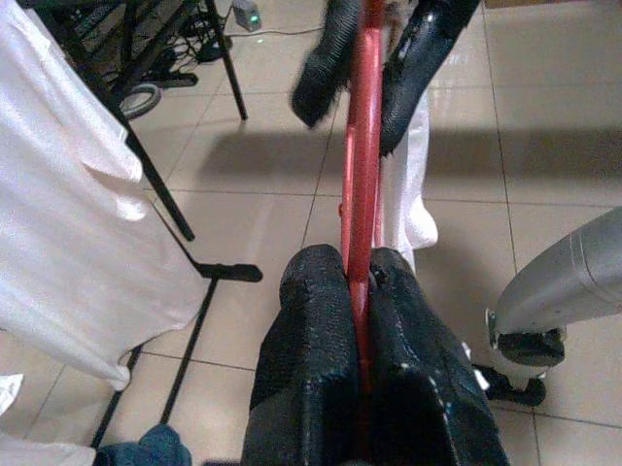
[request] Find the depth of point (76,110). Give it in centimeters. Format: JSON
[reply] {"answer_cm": 55.0}
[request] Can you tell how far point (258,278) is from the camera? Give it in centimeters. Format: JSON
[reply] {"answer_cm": 108.0}
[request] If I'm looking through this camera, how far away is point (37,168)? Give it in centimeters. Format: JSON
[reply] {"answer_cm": 58.7}
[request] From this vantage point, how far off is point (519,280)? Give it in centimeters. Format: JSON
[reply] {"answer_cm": 54.5}
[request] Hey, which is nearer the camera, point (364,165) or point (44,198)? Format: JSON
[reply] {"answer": "point (364,165)"}
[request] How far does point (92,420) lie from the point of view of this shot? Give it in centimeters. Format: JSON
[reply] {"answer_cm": 94.8}
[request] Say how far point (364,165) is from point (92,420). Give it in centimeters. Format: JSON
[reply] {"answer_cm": 112.3}
